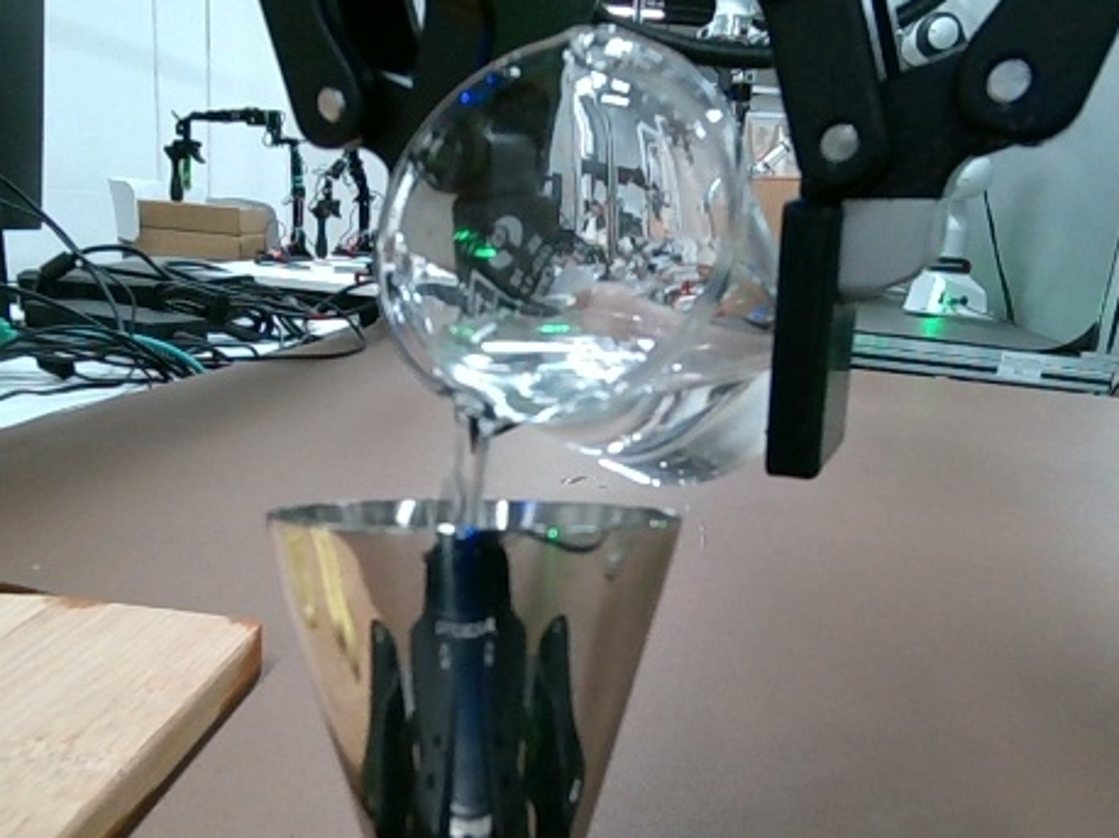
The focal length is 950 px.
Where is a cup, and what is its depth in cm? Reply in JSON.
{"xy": [570, 260], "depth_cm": 15.0}
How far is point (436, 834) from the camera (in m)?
0.098
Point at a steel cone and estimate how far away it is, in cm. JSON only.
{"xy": [475, 653], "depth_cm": 9.5}
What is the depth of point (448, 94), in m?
0.162
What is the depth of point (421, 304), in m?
0.156
